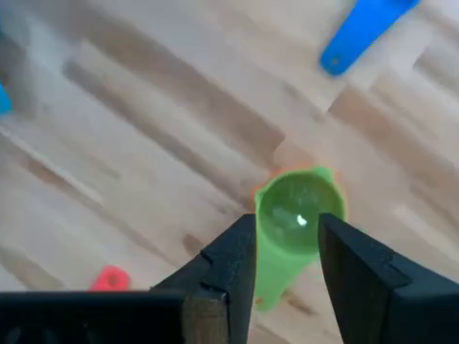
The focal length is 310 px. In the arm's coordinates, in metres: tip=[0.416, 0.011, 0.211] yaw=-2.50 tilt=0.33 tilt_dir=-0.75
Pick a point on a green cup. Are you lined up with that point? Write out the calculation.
Green cup: pixel (298, 206)
Going straight down, the gripper lands at: (284, 186)
Offset right in the image: about 0.014 m
Offset up in the image: about -0.020 m
Image right, in the arm's axes = (cos(yaw), sin(yaw)) = (cos(-2.50), sin(-2.50)) = (-0.801, -0.598)
Image up, in the arm's axes = (-sin(yaw), cos(yaw)) = (0.598, -0.801)
Move = offset right * image right + offset up * image up = 0.014 * (-0.801, -0.598) + (-0.020) * (0.598, -0.801) = (-0.023, 0.008) m
New position = tip + move = (0.416, 0.011) + (-0.023, 0.008) = (0.393, 0.019) m
Length of the move = sqrt((-0.023)^2 + 0.008^2) = 0.024 m
Lined up (within 0.02 m)? 0.024 >= 0.02, so no
